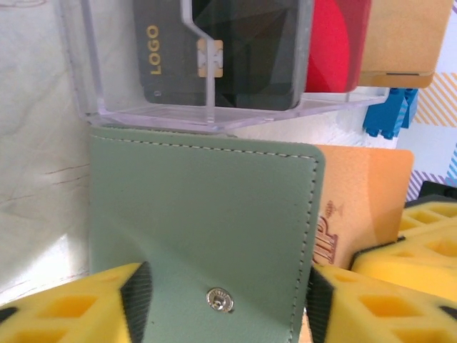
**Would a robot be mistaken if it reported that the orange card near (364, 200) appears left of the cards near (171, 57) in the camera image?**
yes

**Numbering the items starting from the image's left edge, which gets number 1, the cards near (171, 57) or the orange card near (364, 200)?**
the cards

